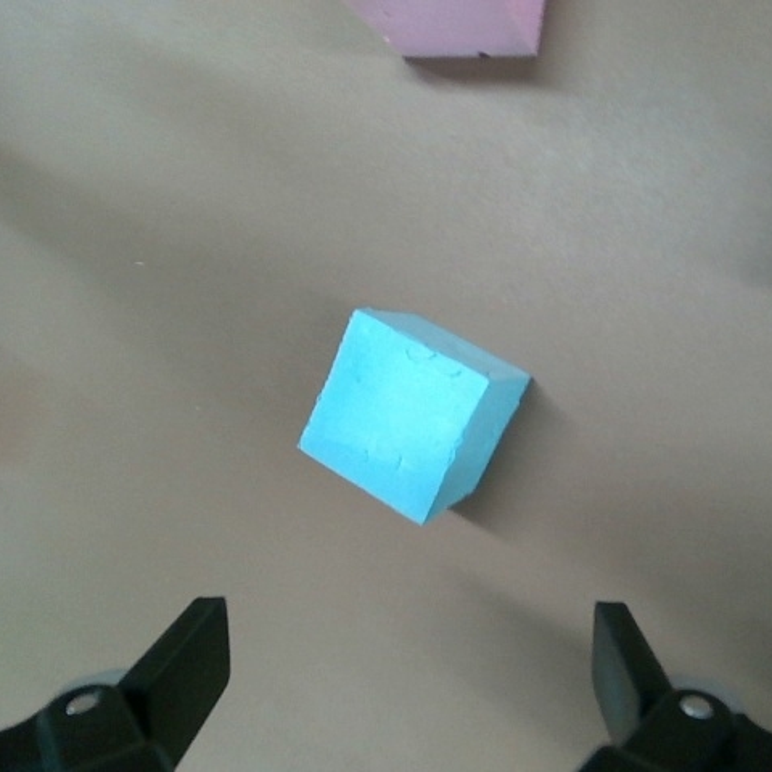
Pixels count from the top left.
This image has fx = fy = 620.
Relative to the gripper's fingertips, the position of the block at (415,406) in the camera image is higher.
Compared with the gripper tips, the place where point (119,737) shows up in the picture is lower.
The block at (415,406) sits 8 cm from the gripper's fingertips.
